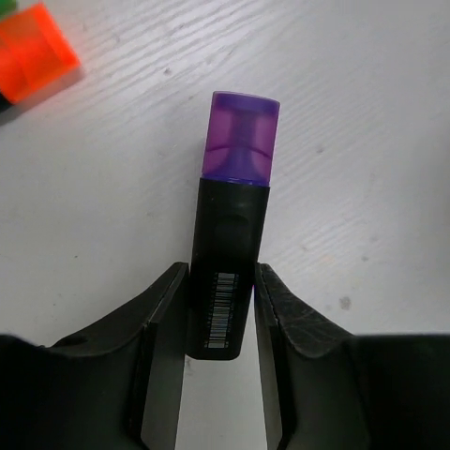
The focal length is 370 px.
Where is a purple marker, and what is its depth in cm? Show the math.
Location: (232, 254)
Edges: (214, 359), (244, 96)
Span in the image = sqrt((244 - 214)^2 + (359 - 96)^2) = 265 px
Actual span: about 10.4 cm
Distance = focal length * actual span / span in the image = 370 * 10.4 / 265 = 14.5 cm
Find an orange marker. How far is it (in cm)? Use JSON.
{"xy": [22, 52], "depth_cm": 13.7}
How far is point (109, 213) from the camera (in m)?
0.167
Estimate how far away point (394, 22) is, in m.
0.185
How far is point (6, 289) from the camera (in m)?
0.162
